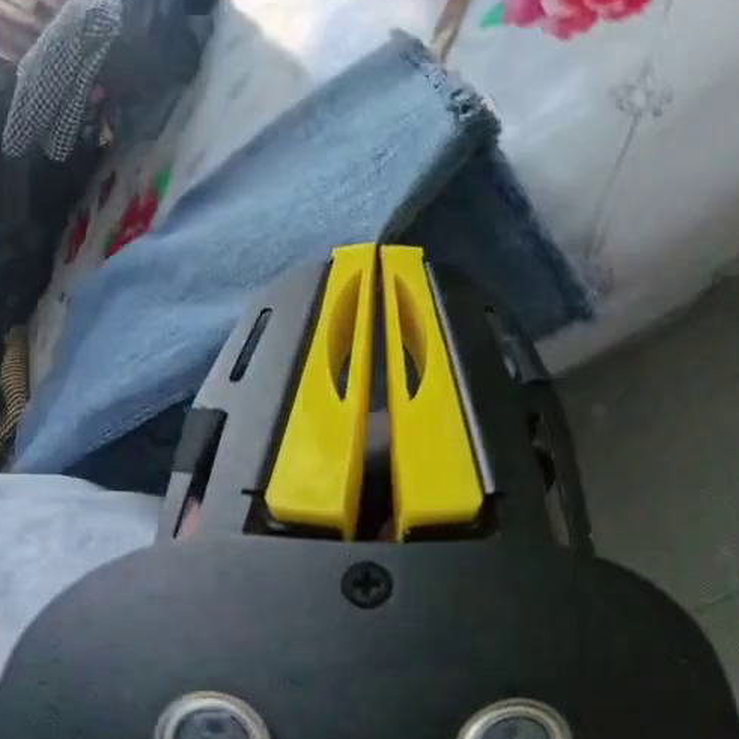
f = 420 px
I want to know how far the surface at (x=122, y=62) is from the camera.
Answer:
0.523 m
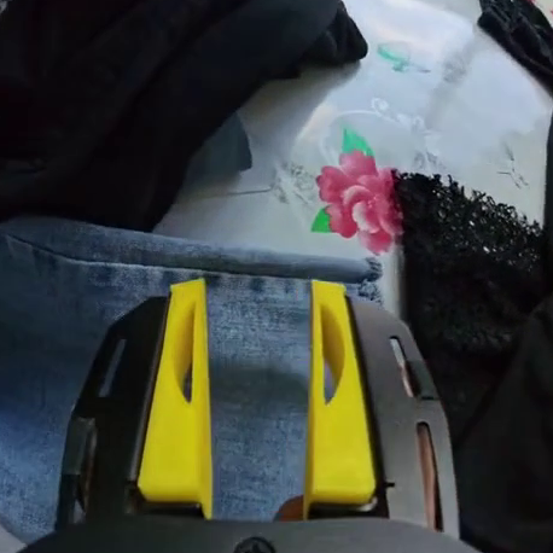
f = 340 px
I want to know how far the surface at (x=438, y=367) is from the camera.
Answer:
0.210 m
